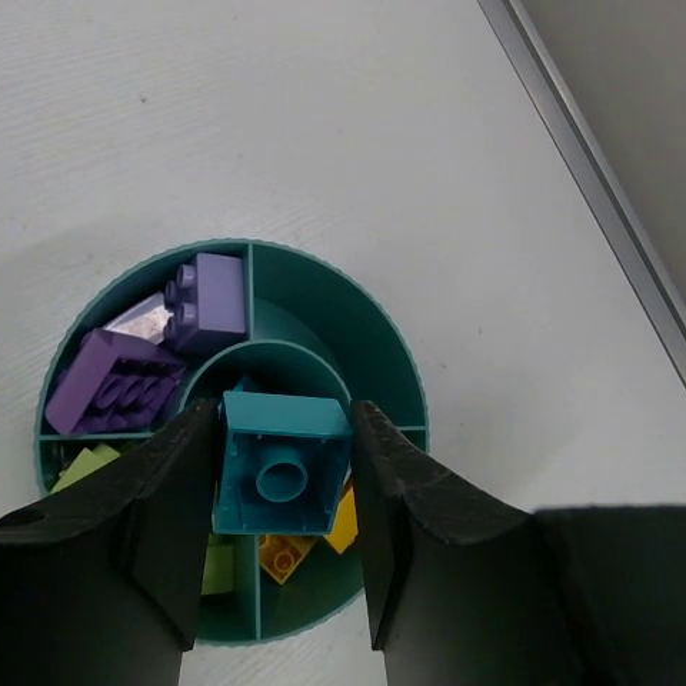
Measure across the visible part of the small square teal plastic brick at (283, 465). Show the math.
Physical span ≈ 3.6 cm
Endpoints: (278, 532), (289, 395)
Span in the image = √((289 − 278)² + (532 − 395)²) = 137 px
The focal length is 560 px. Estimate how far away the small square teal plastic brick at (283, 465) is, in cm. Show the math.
Depth = focal length × physical span / span in the image = 560 × 3.6 / 137 = 14.7 cm
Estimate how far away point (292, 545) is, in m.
0.25
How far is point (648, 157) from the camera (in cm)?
43.9
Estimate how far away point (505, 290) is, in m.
0.38
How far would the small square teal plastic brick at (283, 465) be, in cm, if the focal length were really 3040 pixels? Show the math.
Depth = focal length × physical span / span in the image = 3040 × 3.6 / 137 = 79.9 cm
